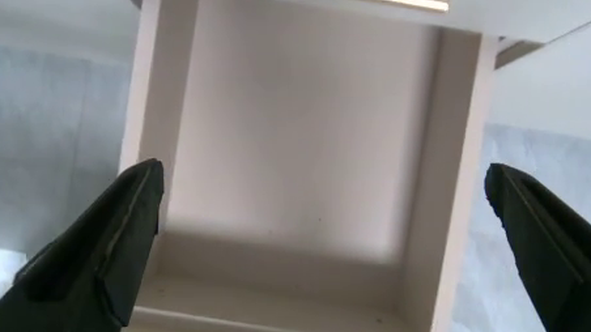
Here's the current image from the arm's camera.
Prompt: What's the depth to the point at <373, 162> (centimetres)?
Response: 58.4 cm

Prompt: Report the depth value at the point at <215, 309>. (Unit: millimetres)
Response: 485 mm

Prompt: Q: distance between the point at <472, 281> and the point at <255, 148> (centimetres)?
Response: 62.8 cm

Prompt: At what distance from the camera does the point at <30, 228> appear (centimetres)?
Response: 91.3 cm

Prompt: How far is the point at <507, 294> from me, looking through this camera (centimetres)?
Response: 93.5 cm

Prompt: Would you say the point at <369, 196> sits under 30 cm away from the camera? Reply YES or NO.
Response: NO

